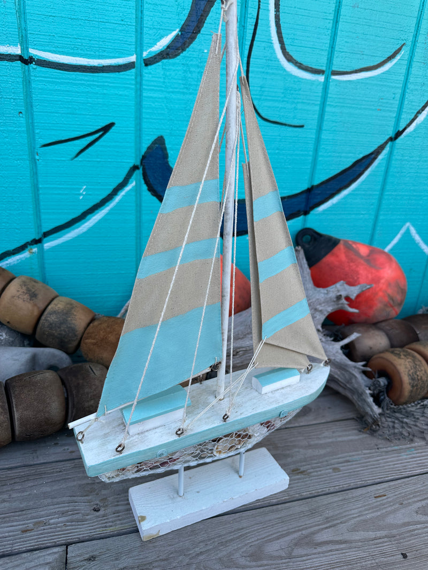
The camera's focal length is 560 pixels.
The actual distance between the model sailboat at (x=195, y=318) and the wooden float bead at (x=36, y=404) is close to 31 cm.
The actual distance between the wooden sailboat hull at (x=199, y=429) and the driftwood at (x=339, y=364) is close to 42 cm.
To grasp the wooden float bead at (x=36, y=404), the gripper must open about 11 cm.
